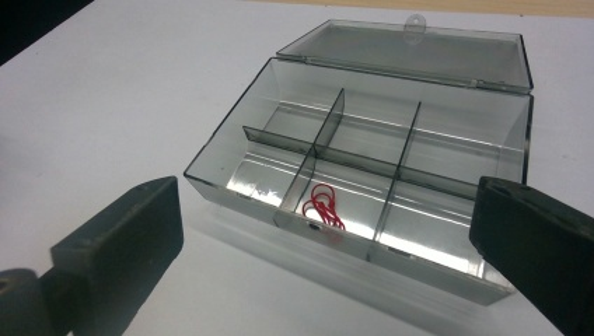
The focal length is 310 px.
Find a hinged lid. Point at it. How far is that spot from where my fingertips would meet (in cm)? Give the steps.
Where the fingertips would meet: pixel (320, 185), depth ≈ 11.2 cm
Hinged lid: pixel (449, 56), depth ≈ 26.9 cm
Forward = object depth − fingertip depth = 26.9 − 11.2 = 15.7 cm
Right of the fingertips ≈ 12.7 cm
Down from the fingertips ≈ -10.5 cm
Distance = √(forward² + right² + down²) = √(15.7² + 12.7² + (-10.5)²) = 22.8 cm
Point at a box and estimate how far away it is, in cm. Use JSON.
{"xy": [383, 114], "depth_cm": 24.6}
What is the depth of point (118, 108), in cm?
31.9
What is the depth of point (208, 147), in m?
0.204
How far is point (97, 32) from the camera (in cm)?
43.5
